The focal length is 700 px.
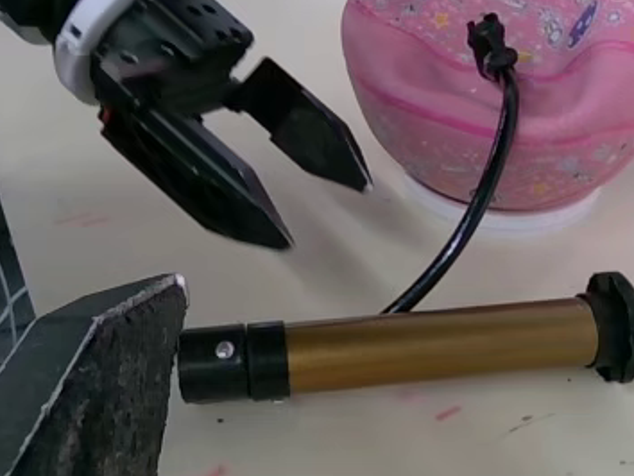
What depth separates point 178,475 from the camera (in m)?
0.264

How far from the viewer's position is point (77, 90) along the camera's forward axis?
278mm

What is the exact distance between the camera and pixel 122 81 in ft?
0.819

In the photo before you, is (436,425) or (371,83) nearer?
(436,425)

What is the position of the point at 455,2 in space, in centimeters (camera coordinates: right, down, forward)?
(7.6, -12.8, 38.0)

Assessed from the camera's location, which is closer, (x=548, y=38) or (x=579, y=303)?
(x=579, y=303)

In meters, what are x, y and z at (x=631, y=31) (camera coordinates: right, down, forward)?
(0.137, -0.090, 0.299)

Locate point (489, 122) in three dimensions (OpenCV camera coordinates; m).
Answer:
(0.078, -0.052, 0.314)

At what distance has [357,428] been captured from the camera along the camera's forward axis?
275 mm

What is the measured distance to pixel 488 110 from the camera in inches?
12.66

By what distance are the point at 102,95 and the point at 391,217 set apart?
179mm

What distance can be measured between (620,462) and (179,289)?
0.212 metres

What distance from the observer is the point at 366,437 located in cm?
27.1

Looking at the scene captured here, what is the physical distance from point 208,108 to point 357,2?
13.4cm

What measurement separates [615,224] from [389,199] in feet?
0.407

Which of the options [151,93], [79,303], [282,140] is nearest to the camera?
[79,303]

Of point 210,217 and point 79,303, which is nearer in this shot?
point 79,303

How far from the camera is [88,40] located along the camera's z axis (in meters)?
0.263

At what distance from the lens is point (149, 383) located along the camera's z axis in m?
0.087

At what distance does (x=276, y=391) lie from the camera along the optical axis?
270 millimetres

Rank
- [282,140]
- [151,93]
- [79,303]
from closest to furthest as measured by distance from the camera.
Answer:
[79,303] < [151,93] < [282,140]

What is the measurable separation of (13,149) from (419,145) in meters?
0.294

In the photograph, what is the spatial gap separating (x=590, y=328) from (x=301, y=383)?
11.6 centimetres
